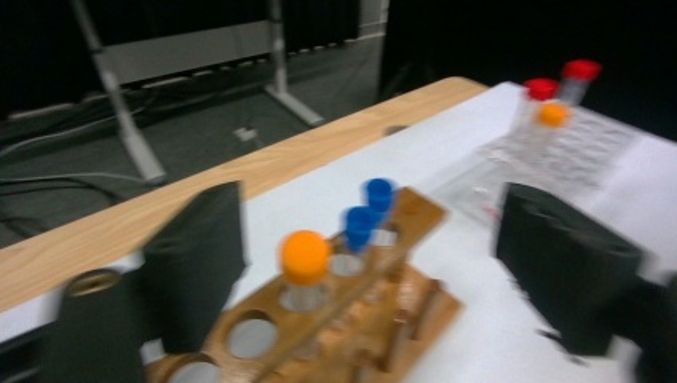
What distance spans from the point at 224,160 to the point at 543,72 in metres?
1.19

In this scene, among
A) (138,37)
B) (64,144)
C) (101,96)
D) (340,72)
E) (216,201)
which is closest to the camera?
(216,201)

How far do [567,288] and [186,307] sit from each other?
7.4 centimetres

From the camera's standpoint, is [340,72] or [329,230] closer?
[329,230]

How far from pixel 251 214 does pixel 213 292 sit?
0.26 metres

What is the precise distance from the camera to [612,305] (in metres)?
0.06

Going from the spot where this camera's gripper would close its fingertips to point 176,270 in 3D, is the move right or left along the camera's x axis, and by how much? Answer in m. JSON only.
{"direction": "left", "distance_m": 0.039}

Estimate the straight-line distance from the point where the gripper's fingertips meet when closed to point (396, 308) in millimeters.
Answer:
153

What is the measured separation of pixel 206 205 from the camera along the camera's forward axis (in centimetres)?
8.2

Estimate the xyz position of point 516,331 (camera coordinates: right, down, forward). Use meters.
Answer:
(0.129, 0.101, 0.250)

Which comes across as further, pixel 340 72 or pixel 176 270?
pixel 340 72

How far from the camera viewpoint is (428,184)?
1.234 feet

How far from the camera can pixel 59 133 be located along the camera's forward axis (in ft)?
5.05

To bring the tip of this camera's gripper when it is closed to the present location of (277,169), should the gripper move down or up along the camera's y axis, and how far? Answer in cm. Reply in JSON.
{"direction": "up", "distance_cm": 3.4}

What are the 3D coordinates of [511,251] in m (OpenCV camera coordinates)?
(0.043, 0.015, 0.085)

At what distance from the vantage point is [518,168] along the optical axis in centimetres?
28.2

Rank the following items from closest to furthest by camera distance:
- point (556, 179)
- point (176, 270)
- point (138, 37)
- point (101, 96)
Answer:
point (176, 270)
point (556, 179)
point (138, 37)
point (101, 96)

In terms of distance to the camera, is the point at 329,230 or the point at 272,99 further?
the point at 272,99

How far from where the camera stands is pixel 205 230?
0.236 feet

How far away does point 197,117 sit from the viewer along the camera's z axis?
170.0cm

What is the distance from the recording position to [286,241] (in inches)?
5.55

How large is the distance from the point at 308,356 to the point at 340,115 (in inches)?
63.86

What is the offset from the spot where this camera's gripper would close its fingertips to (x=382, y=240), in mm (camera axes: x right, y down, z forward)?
(16, 20, 88)

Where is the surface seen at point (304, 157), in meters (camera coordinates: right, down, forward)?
(-0.043, -0.044, 0.439)

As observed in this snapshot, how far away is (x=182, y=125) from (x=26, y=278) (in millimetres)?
1489

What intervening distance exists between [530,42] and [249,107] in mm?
1282

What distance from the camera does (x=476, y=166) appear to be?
40.4 centimetres
